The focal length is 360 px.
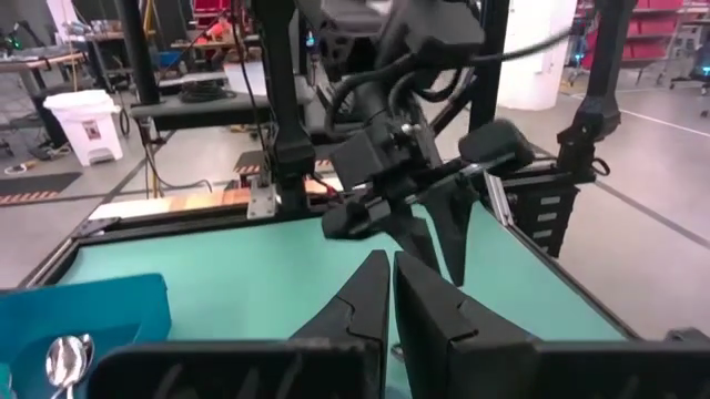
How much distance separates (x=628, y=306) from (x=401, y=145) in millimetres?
1831

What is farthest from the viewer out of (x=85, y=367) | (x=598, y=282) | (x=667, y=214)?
(x=667, y=214)

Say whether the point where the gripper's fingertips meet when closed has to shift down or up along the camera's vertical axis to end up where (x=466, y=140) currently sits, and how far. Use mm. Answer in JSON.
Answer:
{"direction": "up", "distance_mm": 65}

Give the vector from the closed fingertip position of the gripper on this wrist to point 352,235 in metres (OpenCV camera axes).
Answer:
(-0.016, 0.013, 0.240)

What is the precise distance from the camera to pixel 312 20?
0.37 meters

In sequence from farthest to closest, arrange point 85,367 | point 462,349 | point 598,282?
1. point 598,282
2. point 85,367
3. point 462,349

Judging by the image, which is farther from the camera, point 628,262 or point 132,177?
point 132,177

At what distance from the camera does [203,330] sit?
0.44 meters

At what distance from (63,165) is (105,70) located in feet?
5.88

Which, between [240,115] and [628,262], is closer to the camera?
[240,115]

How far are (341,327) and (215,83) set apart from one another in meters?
1.10

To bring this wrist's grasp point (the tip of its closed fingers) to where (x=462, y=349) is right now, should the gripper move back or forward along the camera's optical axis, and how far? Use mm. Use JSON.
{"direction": "back", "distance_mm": 54}

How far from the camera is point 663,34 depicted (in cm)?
475.2

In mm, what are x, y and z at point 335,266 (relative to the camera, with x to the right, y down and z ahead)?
(-34, 96, 545)

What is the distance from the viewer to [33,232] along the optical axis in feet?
7.50

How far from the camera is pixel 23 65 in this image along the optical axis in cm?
355.8

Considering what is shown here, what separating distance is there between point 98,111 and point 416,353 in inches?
152.79

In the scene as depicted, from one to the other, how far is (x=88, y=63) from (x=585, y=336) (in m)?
5.65

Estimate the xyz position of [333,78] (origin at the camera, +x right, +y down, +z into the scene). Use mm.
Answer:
(-24, -122, 351)

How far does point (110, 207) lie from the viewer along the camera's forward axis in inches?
28.46

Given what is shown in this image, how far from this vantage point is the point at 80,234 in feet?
2.04

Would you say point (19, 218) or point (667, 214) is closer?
point (667, 214)

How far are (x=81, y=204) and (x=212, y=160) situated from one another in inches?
41.07

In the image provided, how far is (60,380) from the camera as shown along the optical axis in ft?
1.22

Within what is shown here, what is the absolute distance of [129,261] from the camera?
57.2 cm

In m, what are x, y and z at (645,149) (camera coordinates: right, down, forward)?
(2.546, -0.478, 3.156)

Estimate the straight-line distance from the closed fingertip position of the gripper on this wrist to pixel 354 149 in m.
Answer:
0.16
